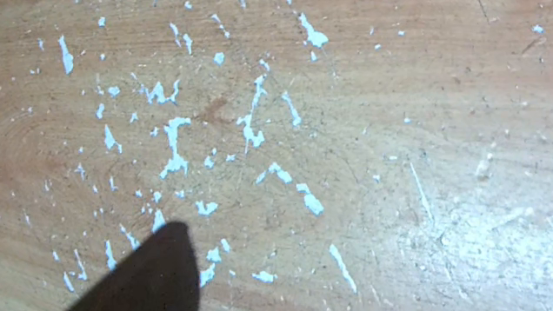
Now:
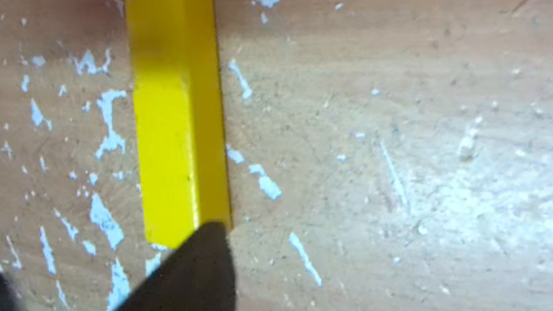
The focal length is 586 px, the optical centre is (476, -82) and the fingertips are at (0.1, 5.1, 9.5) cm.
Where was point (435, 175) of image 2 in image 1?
[456, 192]
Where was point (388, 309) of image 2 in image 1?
out of view
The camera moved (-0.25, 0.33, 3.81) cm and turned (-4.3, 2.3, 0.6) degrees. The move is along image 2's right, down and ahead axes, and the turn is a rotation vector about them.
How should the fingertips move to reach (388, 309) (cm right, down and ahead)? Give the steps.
Same point in image 1: out of view, so can't triangulate
Depth ≈ 19.1 cm
Right of the camera ≈ -2.9 cm
Down from the camera ≈ 11.9 cm
Offset = (right, down, depth) - fingertips = (-2.9, 11.9, 19.1) - (0.1, 5.1, 9.5) = (-3.0, 6.8, 9.6) cm
Would closing now pinch that exact spot? no
